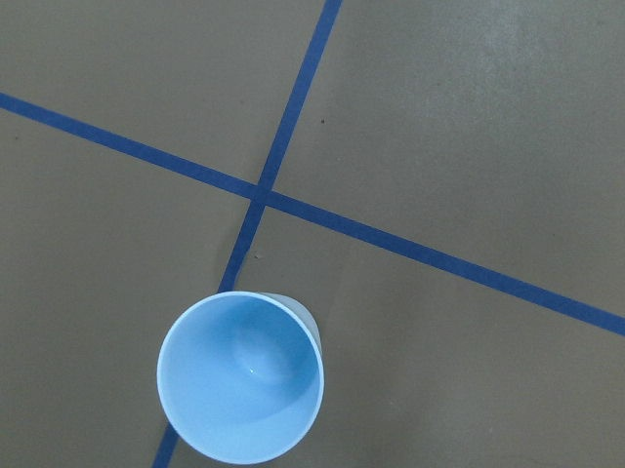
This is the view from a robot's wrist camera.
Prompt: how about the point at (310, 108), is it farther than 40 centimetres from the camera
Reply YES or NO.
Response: NO.

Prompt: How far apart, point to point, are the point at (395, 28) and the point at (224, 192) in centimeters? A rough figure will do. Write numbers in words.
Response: Fifteen centimetres.

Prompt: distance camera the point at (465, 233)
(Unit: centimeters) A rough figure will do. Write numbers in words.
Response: Twenty-seven centimetres.

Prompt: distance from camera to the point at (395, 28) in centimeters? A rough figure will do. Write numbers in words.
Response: Twenty-eight centimetres.

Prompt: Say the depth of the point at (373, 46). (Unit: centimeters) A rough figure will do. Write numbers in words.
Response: Twenty-eight centimetres.

